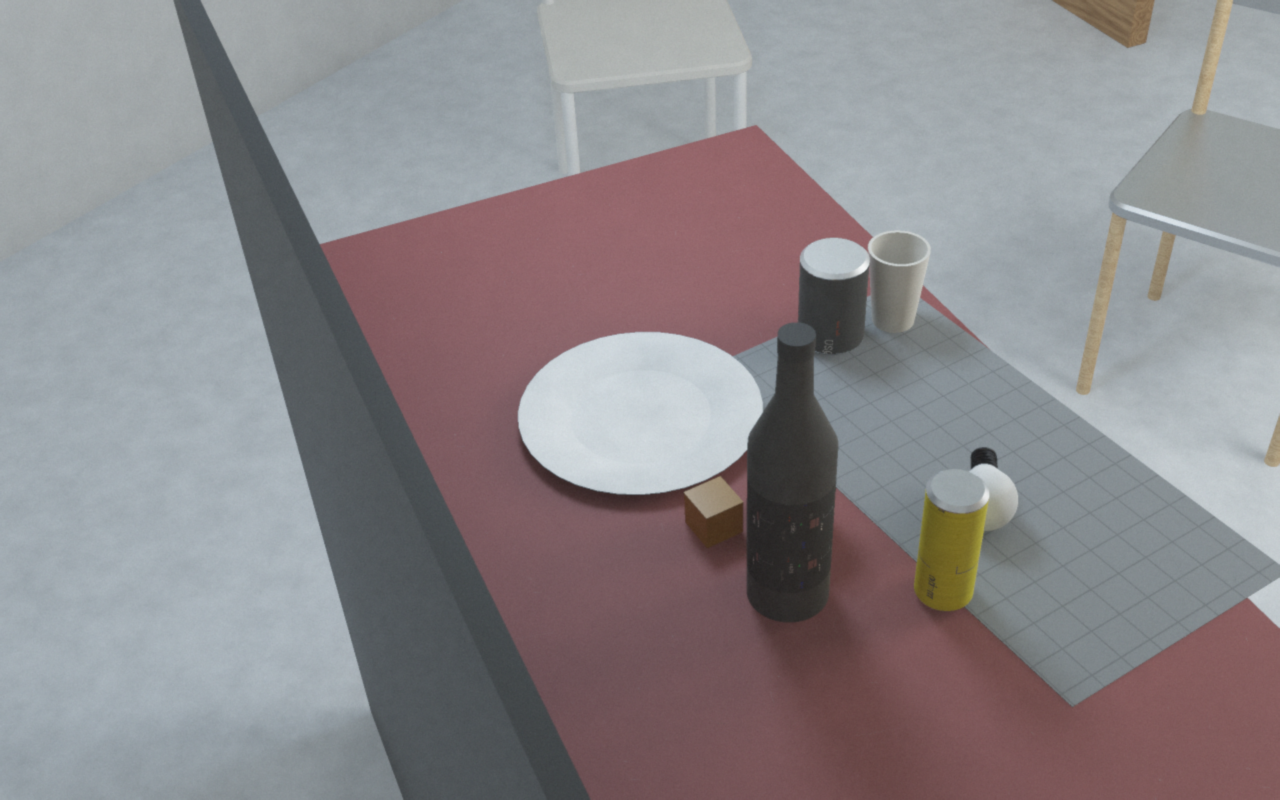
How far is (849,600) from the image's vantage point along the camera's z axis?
4.229 ft

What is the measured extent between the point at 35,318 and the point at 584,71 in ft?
4.53

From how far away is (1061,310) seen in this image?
121.39 inches

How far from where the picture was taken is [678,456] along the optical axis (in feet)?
4.71

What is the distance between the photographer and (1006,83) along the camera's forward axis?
3.85m

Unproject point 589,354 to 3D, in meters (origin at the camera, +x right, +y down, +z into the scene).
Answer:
(-0.056, -0.050, 1.555)

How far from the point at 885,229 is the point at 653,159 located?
5.158 feet

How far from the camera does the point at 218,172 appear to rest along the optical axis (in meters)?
3.68

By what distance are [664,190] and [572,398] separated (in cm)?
42.6

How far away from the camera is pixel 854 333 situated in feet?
5.05

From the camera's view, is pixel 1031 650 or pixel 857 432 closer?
pixel 1031 650

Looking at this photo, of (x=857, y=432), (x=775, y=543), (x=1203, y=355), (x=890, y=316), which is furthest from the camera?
(x=1203, y=355)

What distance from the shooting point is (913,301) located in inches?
61.10

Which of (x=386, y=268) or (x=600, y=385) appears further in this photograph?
(x=386, y=268)

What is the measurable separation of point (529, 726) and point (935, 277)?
259.6cm

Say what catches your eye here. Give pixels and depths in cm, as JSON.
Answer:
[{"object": "can", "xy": [834, 293], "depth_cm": 149.5}, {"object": "cube", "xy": [713, 512], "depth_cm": 132.4}]

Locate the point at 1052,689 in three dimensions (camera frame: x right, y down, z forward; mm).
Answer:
(352, 247, 1204)

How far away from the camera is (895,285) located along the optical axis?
1.53 m
